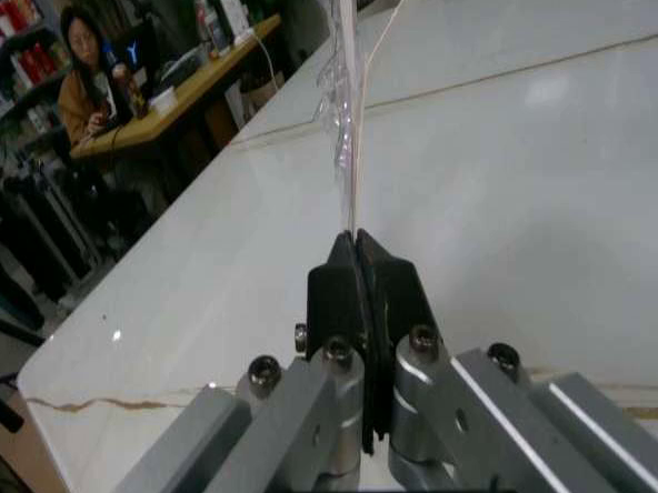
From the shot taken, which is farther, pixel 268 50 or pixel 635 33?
pixel 268 50

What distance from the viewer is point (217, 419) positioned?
2.74 inches

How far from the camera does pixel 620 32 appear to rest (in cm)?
35.0

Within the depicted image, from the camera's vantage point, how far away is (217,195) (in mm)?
529

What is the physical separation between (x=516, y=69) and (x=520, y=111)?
73mm

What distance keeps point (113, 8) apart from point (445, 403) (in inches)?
147.52

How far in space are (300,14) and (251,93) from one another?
2.610 feet

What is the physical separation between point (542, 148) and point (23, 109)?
3.392 m

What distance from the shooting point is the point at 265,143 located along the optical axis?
57.7 centimetres

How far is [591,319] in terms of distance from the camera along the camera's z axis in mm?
196

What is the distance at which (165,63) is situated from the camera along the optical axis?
5.799ft

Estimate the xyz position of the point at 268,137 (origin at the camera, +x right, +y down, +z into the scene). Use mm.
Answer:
(-100, -134, 589)

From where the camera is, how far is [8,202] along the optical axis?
2.258 m

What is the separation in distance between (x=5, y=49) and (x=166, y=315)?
272.4 cm

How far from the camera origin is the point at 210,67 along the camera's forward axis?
1.503 m

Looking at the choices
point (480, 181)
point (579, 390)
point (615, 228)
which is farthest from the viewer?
point (480, 181)

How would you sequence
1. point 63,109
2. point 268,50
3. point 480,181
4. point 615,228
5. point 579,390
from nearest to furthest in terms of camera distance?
1. point 579,390
2. point 615,228
3. point 480,181
4. point 268,50
5. point 63,109

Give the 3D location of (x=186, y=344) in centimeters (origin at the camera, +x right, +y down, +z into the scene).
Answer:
(-13.7, 7.0, 33.7)

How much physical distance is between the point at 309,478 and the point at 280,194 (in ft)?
1.270

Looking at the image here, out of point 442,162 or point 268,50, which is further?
point 268,50

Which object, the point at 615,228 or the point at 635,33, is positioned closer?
the point at 615,228

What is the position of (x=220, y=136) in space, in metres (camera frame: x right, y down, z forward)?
(-0.750, -0.570, 2.455)

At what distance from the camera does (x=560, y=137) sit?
11.59 inches
